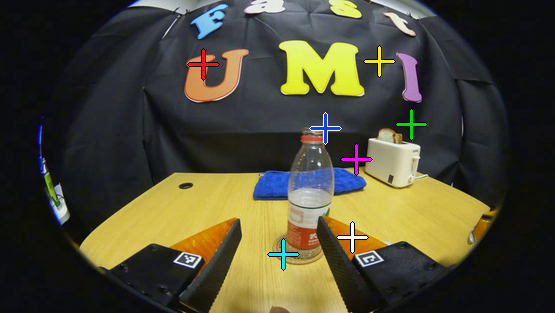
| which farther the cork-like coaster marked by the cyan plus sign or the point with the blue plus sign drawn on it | The point with the blue plus sign drawn on it |
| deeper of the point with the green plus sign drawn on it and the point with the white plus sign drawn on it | The point with the green plus sign drawn on it |
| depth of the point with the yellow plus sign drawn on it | 483 mm |
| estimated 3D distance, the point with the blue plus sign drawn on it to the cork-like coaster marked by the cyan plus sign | 493 mm |
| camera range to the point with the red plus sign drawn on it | 542 mm |
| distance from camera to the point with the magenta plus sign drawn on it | 606 mm |
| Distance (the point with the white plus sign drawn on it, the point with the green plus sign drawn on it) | 764 mm |
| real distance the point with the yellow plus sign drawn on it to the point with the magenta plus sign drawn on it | 531 mm |
